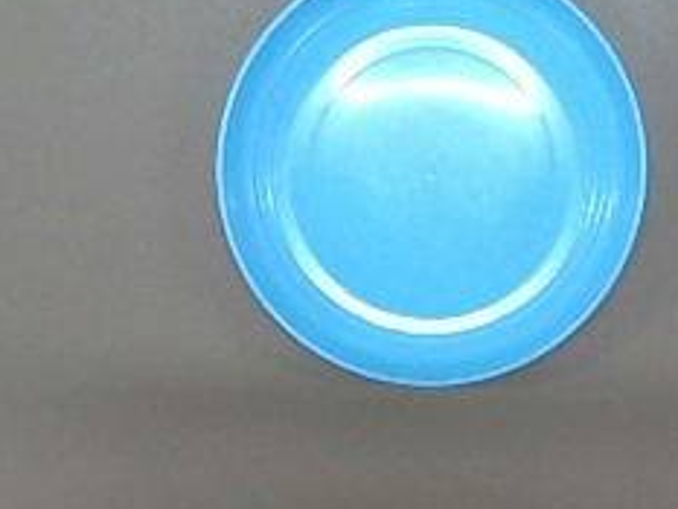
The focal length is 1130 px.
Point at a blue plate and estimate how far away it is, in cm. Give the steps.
Position in the image: (435, 132)
Opposite edges: (219, 168), (644, 168)
Span in pixels = 644 - 219 = 425 px
Physical span: about 19.8 cm
Depth = focal length * physical span / span in pixels = 1130 * 19.8 / 425 = 52.6 cm
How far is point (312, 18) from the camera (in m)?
0.518
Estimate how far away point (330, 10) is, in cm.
51.8
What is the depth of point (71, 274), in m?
0.562
